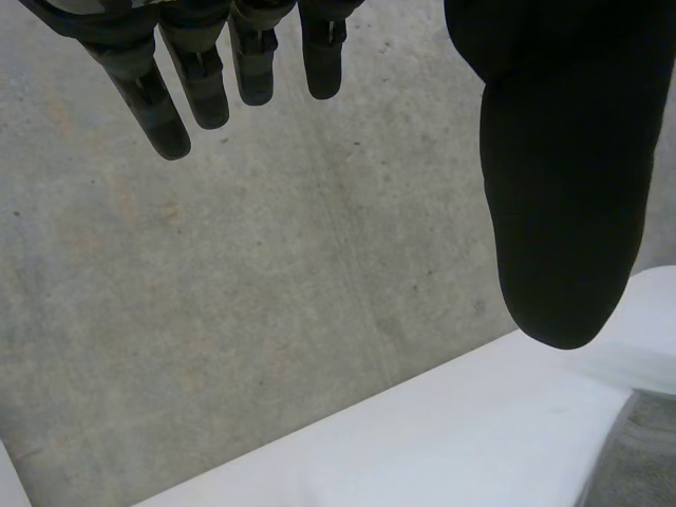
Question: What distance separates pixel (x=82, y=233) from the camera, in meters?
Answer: About 0.61 meters.

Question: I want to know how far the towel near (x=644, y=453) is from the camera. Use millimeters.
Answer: About 396 millimeters.

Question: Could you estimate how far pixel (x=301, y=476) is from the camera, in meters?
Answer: About 0.60 meters.

